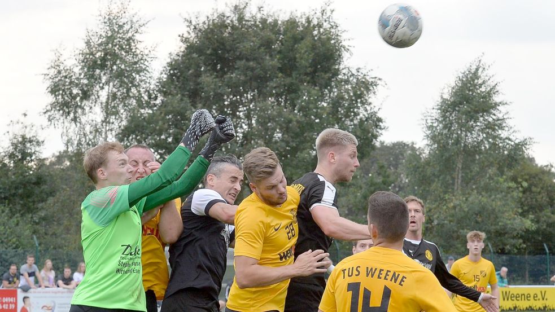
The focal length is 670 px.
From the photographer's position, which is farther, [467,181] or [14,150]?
[467,181]

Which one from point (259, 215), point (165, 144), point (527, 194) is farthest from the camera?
point (527, 194)

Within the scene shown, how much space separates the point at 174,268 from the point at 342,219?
1.26m

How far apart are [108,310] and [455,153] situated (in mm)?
35773

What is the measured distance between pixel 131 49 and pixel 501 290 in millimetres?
18331

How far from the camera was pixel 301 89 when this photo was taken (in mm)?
29141

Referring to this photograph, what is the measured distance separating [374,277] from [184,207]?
175 centimetres

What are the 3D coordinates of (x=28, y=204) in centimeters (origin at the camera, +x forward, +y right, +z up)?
(3180, -1184, -231)

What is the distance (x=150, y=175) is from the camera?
414 cm

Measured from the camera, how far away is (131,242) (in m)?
4.23

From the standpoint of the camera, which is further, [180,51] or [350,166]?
[180,51]

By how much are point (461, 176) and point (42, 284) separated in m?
28.4

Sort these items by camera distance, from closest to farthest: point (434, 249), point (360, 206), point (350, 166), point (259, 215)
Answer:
point (259, 215) < point (350, 166) < point (434, 249) < point (360, 206)

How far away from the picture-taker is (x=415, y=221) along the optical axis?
7.86 metres

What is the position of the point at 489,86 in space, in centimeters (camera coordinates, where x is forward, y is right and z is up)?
(3762, 1194, 391)

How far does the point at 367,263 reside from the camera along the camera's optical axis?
381 cm

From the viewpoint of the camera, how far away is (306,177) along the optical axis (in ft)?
17.2

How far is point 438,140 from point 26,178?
22.1 metres

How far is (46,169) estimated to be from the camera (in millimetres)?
32062

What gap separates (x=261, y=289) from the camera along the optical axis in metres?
4.62

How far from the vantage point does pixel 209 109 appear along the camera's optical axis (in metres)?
29.5

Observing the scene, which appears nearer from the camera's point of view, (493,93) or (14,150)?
(14,150)

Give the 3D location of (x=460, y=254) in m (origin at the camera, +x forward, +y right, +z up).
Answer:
(33.03, 9.04, -4.85)
